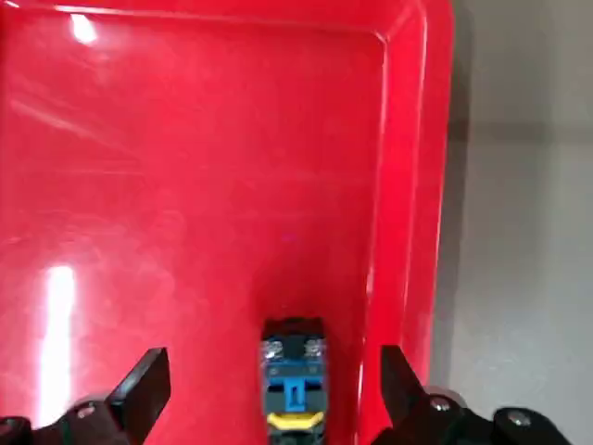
**Question:** How far away does the point at (137, 310) sit from the point where this was shot? Round it.
**Answer:** The point at (137, 310) sits 19 centimetres from the camera.

**Question:** Quick one: depth of the point at (44, 88)? Round it.
**Answer:** Looking through the camera, the point at (44, 88) is about 19 centimetres away.

**Question:** Can you tell how far the point at (401, 203) is from the camera? Round it.
**Answer:** The point at (401, 203) lies at roughly 17 centimetres from the camera.

**Question:** At what distance from the camera does the point at (338, 163) appear? Round it.
**Answer:** The point at (338, 163) lies at roughly 19 centimetres from the camera.

**Question:** Work out how far the point at (107, 388) is from the camera's viewpoint. Round it.
**Answer:** Looking through the camera, the point at (107, 388) is about 19 centimetres away.

**Question:** I want to know how far the point at (358, 121) is from the camera. Round it.
**Answer:** The point at (358, 121) appears at a camera distance of 19 centimetres.

**Question:** Tell me the distance from the viewpoint to the point at (560, 255). Round it.
**Answer:** Seen from the camera, the point at (560, 255) lies at a depth of 20 centimetres.

